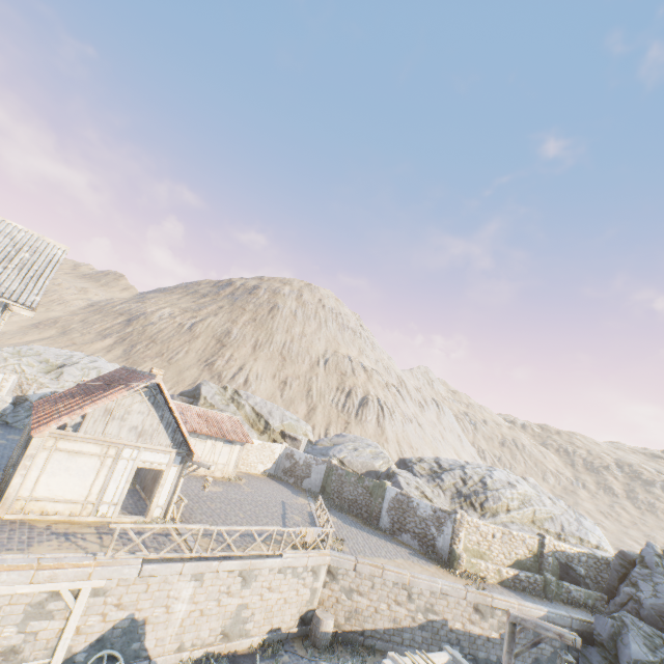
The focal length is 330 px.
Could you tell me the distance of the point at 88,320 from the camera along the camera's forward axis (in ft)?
241

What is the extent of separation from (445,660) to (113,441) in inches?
579

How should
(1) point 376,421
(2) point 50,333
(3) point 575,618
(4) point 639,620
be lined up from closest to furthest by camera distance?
(4) point 639,620 → (3) point 575,618 → (1) point 376,421 → (2) point 50,333

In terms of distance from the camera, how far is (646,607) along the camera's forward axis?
653 inches

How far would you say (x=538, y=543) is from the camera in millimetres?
21516

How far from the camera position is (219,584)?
12.9m

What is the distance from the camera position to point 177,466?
15.3 metres

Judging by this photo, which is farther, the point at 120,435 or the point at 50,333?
the point at 50,333

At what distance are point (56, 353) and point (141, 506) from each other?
24.7 metres

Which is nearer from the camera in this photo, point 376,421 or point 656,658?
point 656,658

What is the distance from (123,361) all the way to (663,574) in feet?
224

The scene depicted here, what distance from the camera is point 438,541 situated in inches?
841

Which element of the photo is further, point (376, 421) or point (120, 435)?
point (376, 421)

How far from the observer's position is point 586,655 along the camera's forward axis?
16.7m

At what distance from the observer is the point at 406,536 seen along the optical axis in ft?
75.1

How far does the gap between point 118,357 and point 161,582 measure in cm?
5854

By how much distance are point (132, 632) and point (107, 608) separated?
1.34 m

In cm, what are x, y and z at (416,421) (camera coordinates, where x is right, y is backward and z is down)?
(1811, -7112, 1923)

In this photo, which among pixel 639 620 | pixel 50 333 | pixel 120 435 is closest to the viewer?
pixel 120 435

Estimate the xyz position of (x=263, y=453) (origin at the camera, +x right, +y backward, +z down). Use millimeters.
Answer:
(-6663, -32062, 11773)

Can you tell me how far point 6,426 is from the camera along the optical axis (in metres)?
22.9

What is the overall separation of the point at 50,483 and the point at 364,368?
6852 centimetres

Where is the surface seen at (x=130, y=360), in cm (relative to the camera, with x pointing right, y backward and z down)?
(-3586, -5900, 507)
